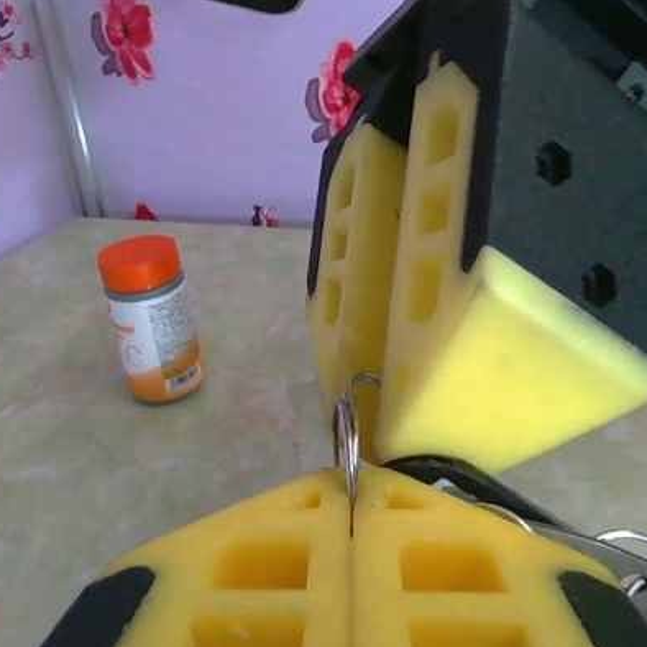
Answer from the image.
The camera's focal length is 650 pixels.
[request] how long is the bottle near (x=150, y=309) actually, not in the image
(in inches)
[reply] 4.5 inches
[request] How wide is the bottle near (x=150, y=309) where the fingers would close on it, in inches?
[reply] 2.0 inches
